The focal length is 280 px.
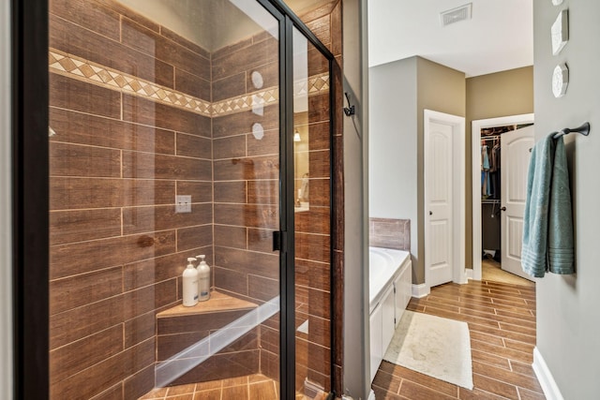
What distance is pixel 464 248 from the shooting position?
12.4 ft

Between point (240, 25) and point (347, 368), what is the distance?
79.1 inches

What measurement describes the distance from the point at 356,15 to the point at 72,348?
6.78 ft

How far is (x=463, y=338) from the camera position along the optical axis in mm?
2357

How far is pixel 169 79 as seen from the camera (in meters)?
1.59

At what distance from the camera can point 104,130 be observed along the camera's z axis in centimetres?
134

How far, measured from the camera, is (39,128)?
528mm

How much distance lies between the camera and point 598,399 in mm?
1116

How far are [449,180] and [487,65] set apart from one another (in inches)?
59.6

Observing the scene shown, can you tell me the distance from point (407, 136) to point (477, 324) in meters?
2.12

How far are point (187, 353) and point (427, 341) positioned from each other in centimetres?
189

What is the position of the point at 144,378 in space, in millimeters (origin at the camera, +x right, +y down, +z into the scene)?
(-817, 943, 1459)

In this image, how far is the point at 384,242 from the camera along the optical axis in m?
3.54

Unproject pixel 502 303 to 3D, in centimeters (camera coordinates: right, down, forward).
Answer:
(224, 114, 306)

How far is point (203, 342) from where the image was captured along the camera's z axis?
5.23 ft

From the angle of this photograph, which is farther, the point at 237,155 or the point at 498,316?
the point at 498,316

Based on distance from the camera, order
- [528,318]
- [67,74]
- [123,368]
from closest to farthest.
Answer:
[67,74] < [123,368] < [528,318]

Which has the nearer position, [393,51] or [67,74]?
[67,74]

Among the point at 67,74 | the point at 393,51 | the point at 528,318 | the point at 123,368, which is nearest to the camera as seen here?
the point at 67,74

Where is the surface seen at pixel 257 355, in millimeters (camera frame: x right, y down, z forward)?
(-233, 849, 1511)

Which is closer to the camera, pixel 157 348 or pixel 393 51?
pixel 157 348

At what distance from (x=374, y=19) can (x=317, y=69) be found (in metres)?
1.59

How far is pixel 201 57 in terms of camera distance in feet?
5.38
